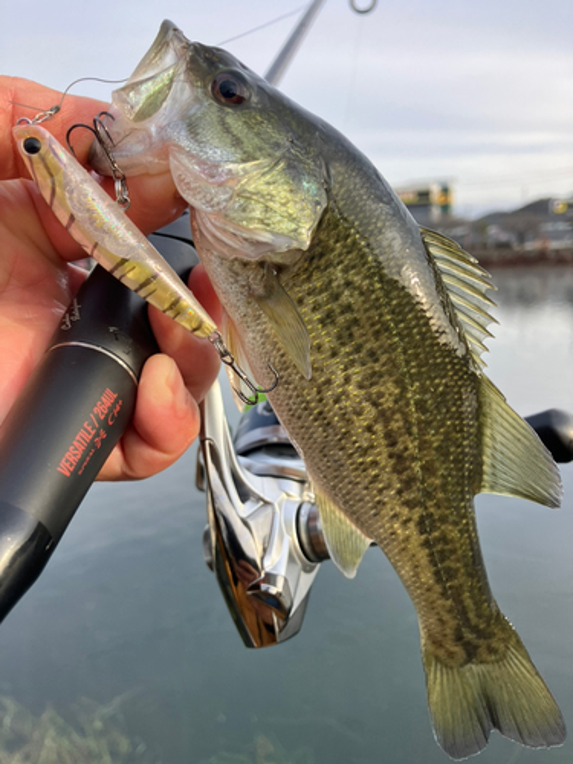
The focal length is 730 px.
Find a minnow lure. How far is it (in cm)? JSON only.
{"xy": [107, 229], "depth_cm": 16.4}
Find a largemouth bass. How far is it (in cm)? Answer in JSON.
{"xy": [356, 358], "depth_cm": 19.4}
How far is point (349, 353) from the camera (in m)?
0.19
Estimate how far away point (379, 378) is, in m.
0.20
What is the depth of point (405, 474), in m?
0.20
